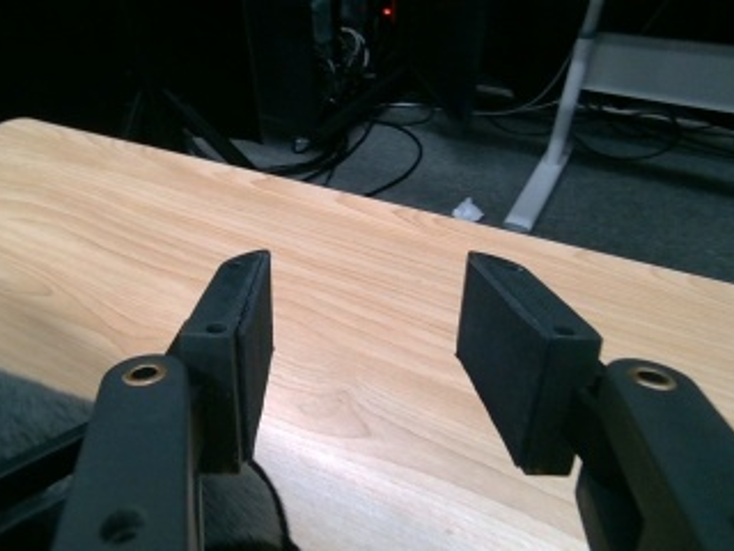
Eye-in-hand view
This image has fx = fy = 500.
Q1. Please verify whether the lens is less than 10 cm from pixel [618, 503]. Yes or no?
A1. yes

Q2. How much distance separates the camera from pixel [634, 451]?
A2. 5.9 cm

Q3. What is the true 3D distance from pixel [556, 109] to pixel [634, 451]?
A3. 188.5 cm

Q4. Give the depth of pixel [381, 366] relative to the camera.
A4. 26.6 cm

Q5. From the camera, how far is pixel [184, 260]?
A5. 33.3 cm

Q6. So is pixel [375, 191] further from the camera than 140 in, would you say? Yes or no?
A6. no

